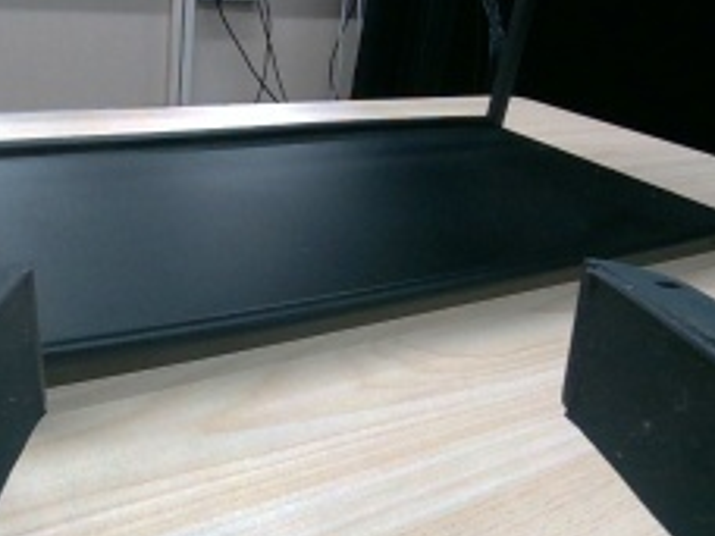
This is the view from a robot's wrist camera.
As seen in the photo, which lies farther from the camera: the spot at (261, 355) or the spot at (540, 48)? Answer: The spot at (540, 48).
Check: the spot at (17, 67) nearer than 2 m to camera? Write 1 for yes and 0 for no. Answer: 1
Which has the larger depth value, the spot at (440, 452) or the spot at (7, 45)? Answer: The spot at (7, 45).
Estimate how far from the lens the spot at (39, 39) is. Answer: 1.36 m.
How far from the camera would you say the spot at (534, 531) is? Answer: 0.17 m.
